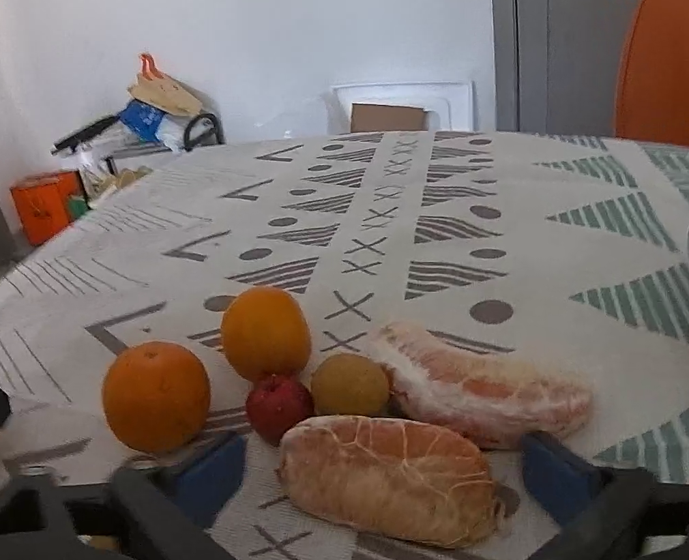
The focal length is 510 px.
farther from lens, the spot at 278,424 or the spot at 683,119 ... the spot at 683,119
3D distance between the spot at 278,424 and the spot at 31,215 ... 250cm
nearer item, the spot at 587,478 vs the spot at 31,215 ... the spot at 587,478
